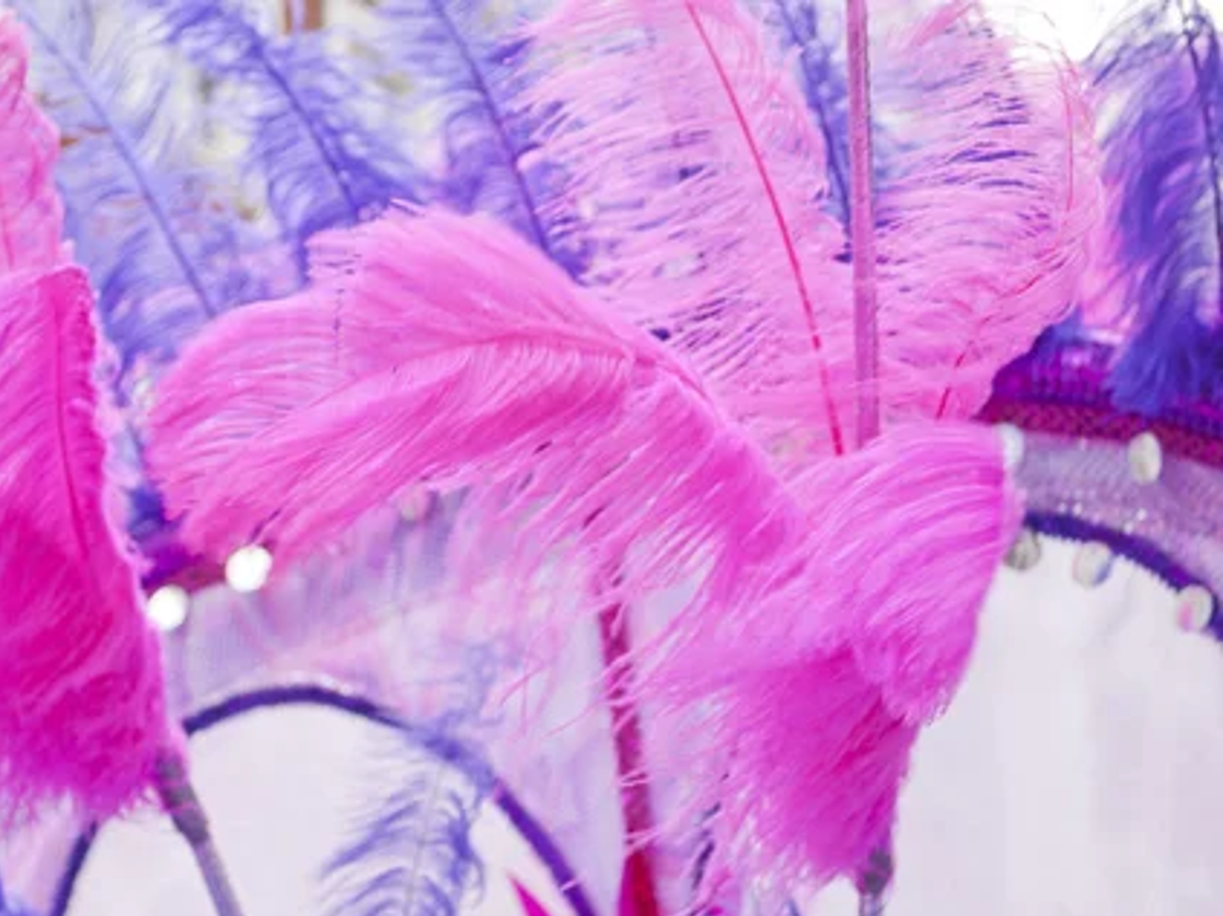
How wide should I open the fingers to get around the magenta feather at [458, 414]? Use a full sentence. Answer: To fit around the magenta feather at [458, 414], the fingers should spread 0.17 m.
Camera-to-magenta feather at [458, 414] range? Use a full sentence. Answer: Along the camera's viewing axis, the magenta feather at [458, 414] is 1.55 m out.
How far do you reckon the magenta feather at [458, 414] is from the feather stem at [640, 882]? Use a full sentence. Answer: The distance separating the magenta feather at [458, 414] and the feather stem at [640, 882] is roughly 0.60 m.
